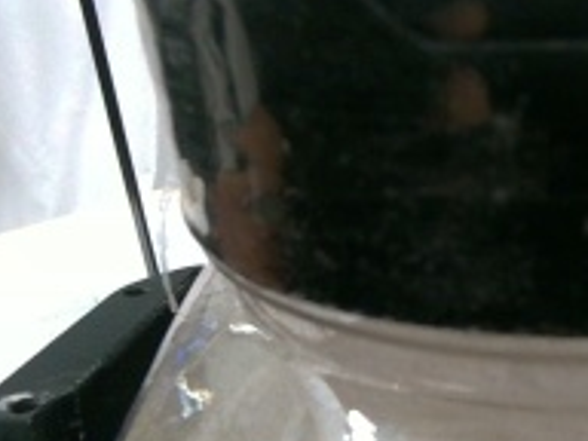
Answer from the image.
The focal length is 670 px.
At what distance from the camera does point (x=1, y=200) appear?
~172.2 centimetres
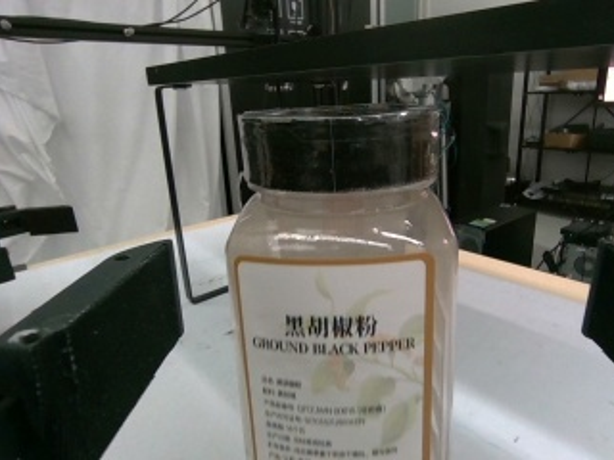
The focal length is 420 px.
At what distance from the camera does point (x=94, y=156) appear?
~171.2 centimetres
